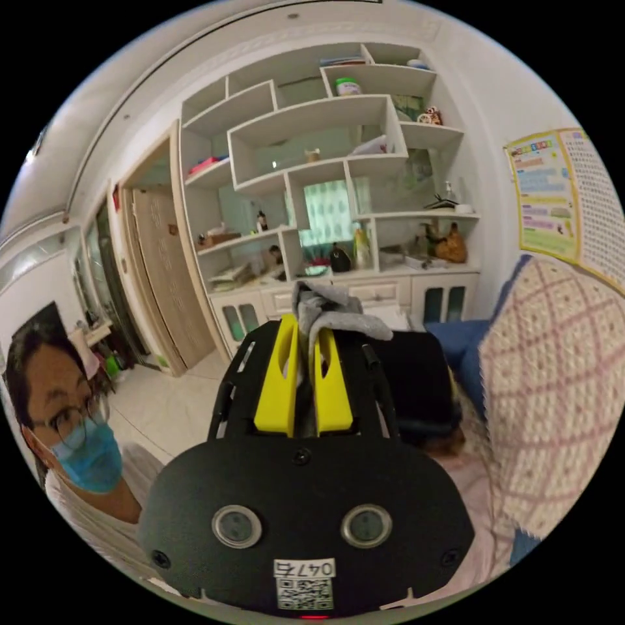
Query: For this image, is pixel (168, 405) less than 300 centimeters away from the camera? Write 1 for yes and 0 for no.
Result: 1
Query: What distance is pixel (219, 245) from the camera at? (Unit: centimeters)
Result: 139.1 centimeters
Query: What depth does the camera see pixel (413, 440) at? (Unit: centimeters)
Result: 41.2 centimeters
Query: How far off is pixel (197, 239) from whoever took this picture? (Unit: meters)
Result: 1.496 meters
